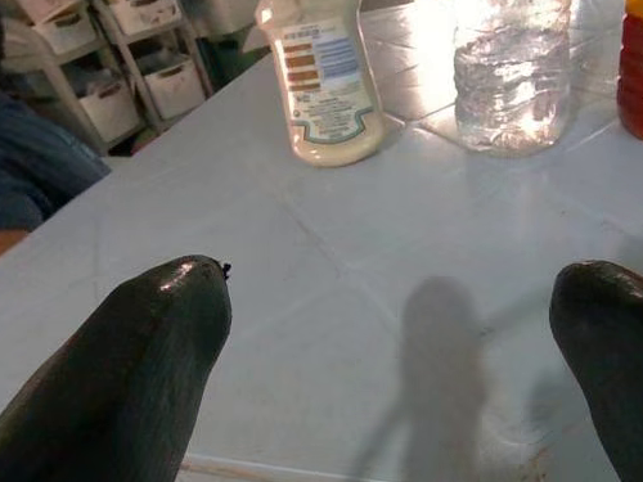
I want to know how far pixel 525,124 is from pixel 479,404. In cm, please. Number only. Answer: 16.1
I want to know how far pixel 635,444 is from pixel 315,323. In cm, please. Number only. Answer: 14.1
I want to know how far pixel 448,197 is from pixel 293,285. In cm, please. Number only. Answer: 9.4
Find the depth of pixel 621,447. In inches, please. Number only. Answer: 3.0
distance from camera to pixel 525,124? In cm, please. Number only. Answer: 26.1
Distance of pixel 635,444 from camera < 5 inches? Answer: Yes.
